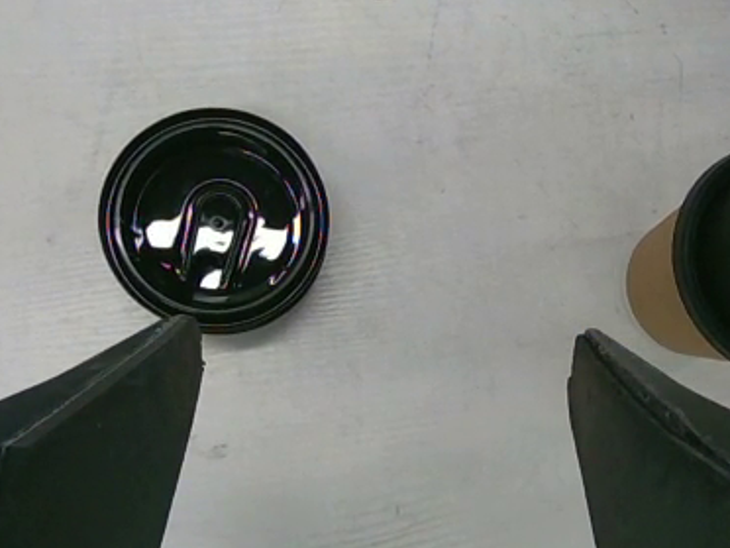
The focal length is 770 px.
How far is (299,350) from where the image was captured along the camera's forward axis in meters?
0.352

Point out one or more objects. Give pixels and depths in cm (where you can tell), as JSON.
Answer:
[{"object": "cup", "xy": [662, 287]}, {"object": "loose black lid", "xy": [216, 220], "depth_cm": 32.2}]

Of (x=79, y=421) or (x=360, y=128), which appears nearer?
(x=79, y=421)

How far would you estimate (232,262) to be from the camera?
0.320 meters

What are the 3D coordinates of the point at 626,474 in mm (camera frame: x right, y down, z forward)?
(37, 28, 107)

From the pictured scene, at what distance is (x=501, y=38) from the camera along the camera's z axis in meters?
0.381

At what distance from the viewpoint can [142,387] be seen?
122 millimetres

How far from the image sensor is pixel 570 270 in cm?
36.7

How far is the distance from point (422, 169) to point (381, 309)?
0.070m

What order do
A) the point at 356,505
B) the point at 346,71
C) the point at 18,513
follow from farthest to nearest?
the point at 346,71 > the point at 356,505 > the point at 18,513

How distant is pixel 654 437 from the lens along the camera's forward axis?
0.311 feet

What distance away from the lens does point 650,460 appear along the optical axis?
9.7cm

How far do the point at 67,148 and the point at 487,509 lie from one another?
0.825 feet

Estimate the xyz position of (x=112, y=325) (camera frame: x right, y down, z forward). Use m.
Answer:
(-0.111, 0.022, 0.347)

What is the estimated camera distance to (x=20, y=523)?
0.282 feet

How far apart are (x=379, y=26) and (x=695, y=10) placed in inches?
6.62

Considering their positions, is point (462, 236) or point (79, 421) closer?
point (79, 421)

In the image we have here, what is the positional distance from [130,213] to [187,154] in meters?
0.033
